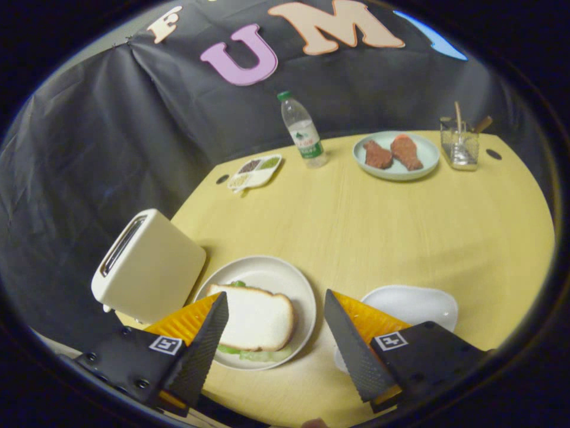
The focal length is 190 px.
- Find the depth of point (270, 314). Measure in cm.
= 22
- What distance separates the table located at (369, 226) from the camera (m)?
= 0.30
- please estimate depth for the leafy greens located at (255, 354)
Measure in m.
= 0.19
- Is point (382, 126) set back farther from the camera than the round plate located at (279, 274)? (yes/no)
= Yes.
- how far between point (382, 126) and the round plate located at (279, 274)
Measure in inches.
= 25
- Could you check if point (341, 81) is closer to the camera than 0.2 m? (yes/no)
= No.
